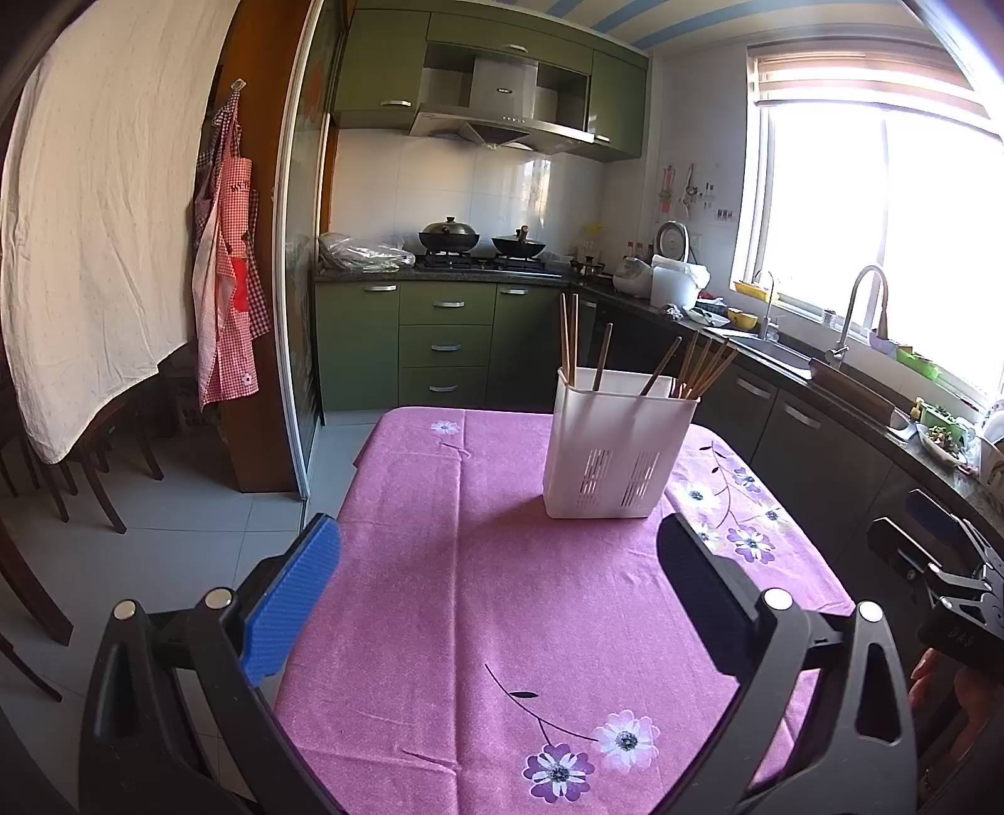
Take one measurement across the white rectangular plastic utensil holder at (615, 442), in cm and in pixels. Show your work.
True size ≈ 16.3 cm
Opposite edges: (609, 517), (630, 372)
Size in the image = √((630 - 609)² + (517 - 372)²) = 147 px
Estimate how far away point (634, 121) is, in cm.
171.2
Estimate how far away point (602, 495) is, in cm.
40.1
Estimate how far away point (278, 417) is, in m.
1.20
